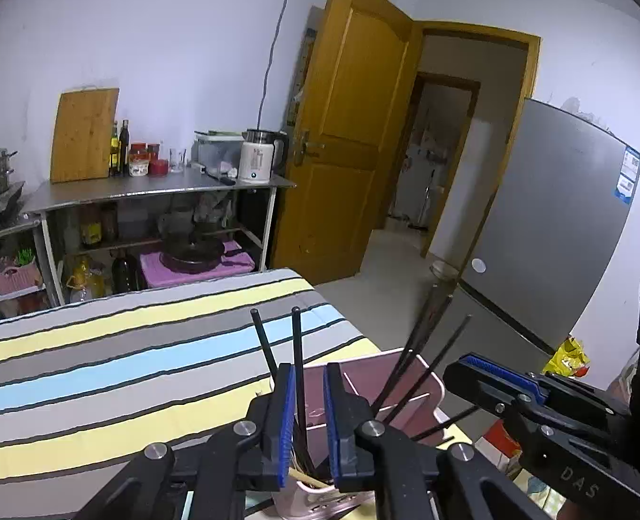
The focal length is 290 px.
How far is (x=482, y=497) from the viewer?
42 millimetres

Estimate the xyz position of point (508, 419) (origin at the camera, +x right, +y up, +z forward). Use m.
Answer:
(0.088, -0.070, 0.098)

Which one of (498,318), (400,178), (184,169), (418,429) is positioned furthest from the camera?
(400,178)

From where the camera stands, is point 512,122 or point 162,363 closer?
point 162,363

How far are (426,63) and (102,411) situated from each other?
3.591 metres

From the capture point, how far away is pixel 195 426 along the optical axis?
0.868ft

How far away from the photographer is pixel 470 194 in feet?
8.258

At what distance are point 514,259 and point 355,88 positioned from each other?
1156 mm

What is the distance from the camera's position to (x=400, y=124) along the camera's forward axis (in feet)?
5.708

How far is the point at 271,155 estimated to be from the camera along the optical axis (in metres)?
1.178

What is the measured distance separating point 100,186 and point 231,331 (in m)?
0.987

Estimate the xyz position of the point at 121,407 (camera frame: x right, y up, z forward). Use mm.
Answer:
(-236, -167, 252)

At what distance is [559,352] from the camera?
0.855 meters

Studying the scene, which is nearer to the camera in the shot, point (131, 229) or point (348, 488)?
point (348, 488)

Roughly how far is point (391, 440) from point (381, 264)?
8.214ft

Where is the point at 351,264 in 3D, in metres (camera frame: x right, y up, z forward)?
(0.228, -0.032, 2.114)

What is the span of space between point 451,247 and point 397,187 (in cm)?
106.7

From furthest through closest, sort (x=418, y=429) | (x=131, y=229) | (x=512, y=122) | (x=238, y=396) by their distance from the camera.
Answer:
(x=512, y=122) > (x=131, y=229) > (x=238, y=396) > (x=418, y=429)

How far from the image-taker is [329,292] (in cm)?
190.7

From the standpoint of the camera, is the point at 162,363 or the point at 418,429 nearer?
the point at 418,429

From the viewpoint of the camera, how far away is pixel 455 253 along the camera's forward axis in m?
2.742

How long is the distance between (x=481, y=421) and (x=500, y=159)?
225.2 centimetres

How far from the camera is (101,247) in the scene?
1.085 m
